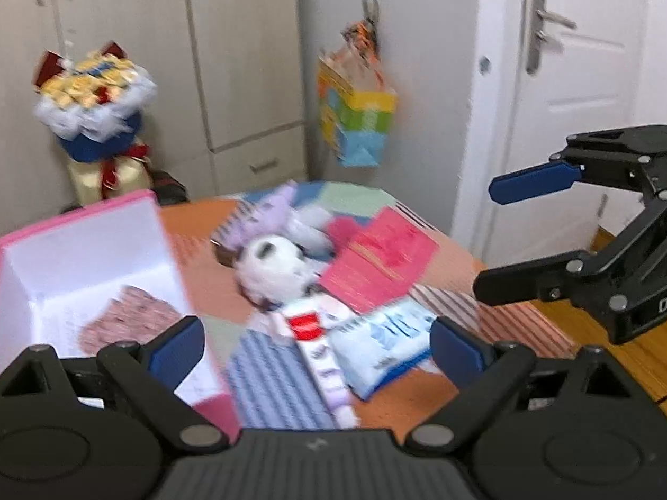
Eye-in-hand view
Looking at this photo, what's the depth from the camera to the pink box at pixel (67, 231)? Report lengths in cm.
Its depth is about 39.7 centimeters.
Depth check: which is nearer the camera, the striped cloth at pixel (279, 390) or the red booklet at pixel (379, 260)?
The striped cloth, it seems.
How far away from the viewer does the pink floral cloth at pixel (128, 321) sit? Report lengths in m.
It's roughly 0.358 meters from the lens.
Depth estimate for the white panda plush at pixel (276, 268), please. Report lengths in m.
Maybe 0.394 meters.
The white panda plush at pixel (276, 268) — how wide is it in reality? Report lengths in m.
Close to 0.079 meters.
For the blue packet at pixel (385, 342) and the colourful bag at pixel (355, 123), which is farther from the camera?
The colourful bag sits farther back.
